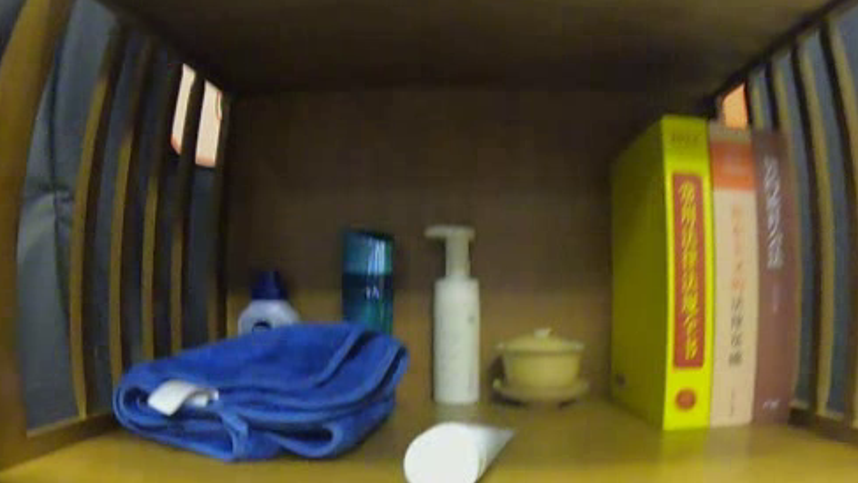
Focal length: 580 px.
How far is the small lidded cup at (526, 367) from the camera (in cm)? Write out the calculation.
Real size ~ 9.1 cm
Opposite edges: (492, 367), (582, 367)
Apparent size = 582 - 492 = 90 px
Distance = focal length * real size / apparent size = 580 * 9.1 / 90 = 58.6 cm
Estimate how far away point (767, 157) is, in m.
0.459
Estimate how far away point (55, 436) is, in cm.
32.2
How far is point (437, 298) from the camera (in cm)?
61.4
